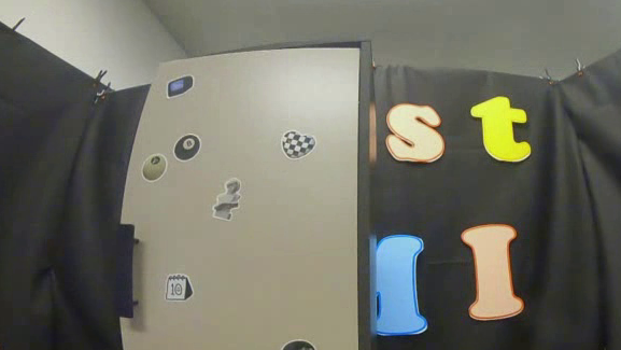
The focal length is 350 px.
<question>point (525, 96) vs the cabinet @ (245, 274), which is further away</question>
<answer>It's point (525, 96).</answer>
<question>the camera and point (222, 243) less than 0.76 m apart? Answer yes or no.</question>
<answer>yes</answer>
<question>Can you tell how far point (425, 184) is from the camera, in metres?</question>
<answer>Estimated at 1.007 m.</answer>
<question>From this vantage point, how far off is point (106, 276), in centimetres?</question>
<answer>Approximately 95.6 cm.</answer>
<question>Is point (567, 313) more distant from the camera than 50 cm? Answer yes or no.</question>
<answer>yes</answer>
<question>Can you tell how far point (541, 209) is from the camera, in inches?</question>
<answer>I'd say 34.4 in.</answer>
